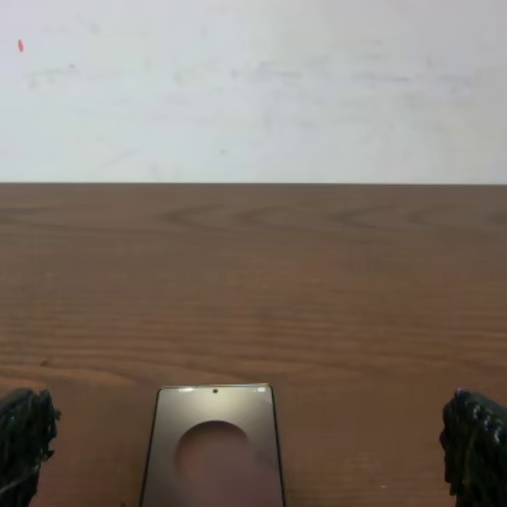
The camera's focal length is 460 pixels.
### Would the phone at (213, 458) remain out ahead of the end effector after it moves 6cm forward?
Yes

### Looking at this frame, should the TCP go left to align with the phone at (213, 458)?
Yes

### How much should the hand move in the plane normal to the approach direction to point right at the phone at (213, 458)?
Left by 2.0cm; down by 14.9cm

